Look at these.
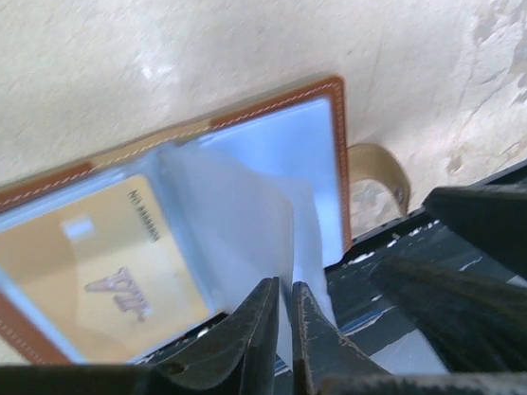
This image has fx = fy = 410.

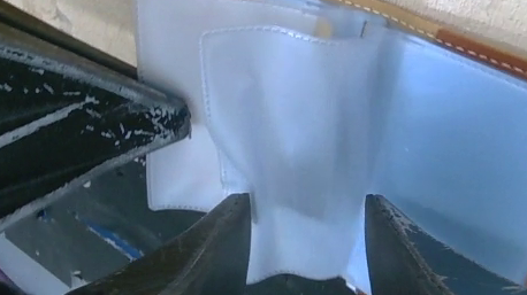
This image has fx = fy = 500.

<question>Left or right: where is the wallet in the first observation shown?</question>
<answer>left</answer>
